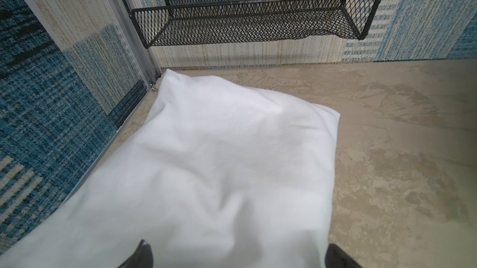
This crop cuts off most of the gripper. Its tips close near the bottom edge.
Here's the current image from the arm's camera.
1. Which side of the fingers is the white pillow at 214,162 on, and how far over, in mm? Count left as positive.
19
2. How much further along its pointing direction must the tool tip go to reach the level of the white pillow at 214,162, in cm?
7.1
